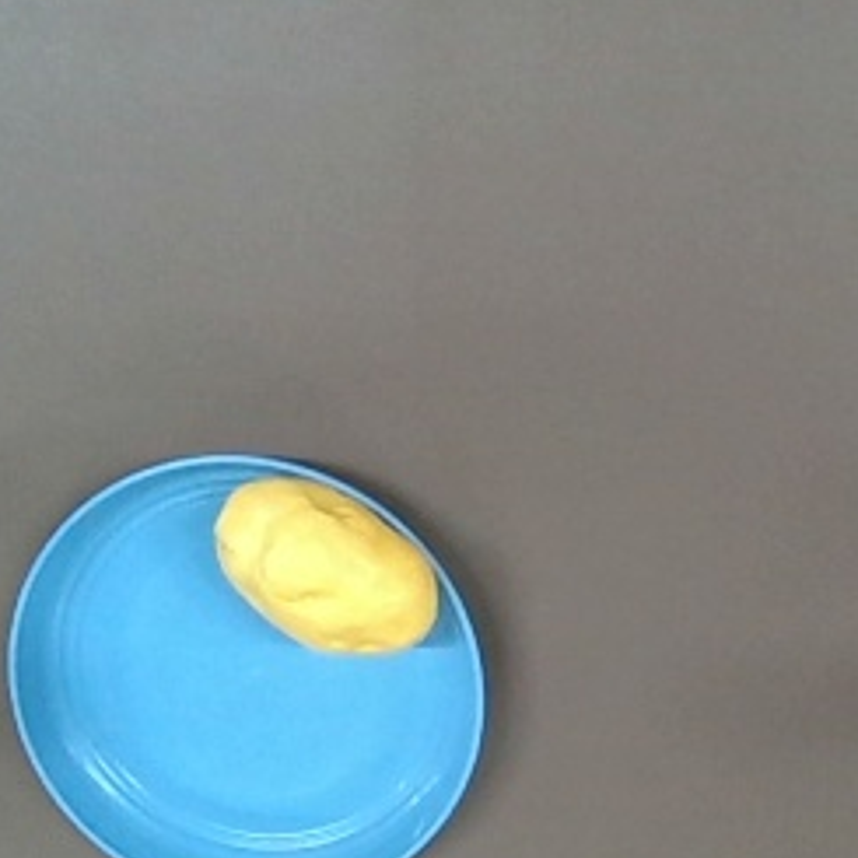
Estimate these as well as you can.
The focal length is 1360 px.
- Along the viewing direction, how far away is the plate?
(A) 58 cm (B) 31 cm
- (A)
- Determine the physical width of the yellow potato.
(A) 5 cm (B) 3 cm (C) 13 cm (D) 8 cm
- (A)
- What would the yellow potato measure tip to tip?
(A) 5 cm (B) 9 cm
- (B)
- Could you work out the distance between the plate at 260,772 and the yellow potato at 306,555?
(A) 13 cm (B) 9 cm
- (A)
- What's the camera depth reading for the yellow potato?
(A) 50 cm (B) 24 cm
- (A)
